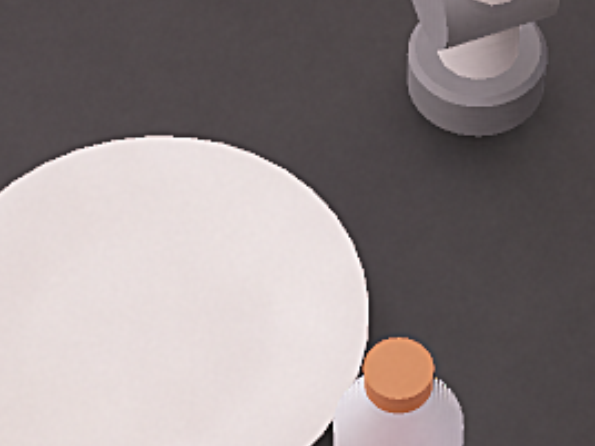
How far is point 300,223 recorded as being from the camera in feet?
3.45

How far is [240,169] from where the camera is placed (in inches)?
42.07

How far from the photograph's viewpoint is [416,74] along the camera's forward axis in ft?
3.56

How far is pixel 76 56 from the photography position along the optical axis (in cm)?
114.4

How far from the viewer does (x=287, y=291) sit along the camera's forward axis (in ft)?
3.41
